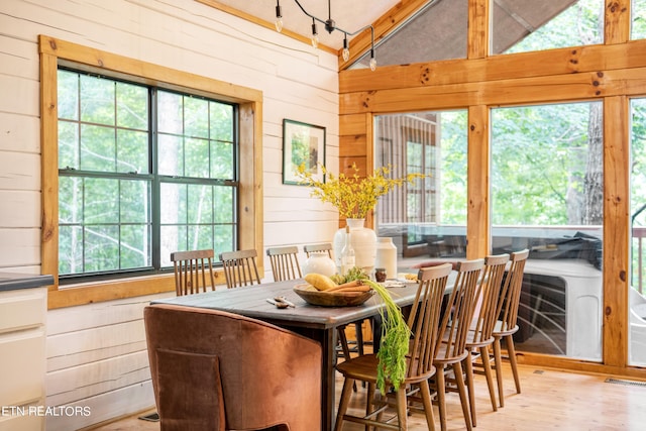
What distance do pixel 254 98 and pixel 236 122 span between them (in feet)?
0.78

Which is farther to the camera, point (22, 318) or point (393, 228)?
point (393, 228)

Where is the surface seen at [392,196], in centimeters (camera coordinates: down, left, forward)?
(-17, -61, 573)

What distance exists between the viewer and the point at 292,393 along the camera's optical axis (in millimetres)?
2641

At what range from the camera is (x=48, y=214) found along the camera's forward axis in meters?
3.40

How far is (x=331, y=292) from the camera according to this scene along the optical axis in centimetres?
292

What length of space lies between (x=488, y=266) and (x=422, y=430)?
0.99 m

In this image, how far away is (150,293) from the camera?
4.05 metres

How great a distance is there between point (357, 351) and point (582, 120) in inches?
96.7

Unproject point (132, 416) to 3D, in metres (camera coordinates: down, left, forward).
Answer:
(1.21, 1.15, 3.91)

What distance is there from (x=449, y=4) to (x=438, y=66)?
54 centimetres

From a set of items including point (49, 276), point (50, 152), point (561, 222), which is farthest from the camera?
point (561, 222)

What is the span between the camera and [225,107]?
16.0ft

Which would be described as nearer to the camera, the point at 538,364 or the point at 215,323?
the point at 215,323

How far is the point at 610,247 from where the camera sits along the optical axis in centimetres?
481

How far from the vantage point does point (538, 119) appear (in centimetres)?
511

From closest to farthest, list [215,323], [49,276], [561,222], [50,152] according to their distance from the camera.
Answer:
[215,323] < [49,276] < [50,152] < [561,222]

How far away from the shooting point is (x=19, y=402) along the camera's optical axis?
9.14 ft

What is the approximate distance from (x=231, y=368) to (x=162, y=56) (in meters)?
2.40

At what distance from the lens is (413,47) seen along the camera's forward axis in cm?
558

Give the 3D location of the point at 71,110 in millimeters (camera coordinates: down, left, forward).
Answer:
(-600, 1438, 3695)

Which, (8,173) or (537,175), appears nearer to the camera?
(8,173)

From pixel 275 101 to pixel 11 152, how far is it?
2.30m
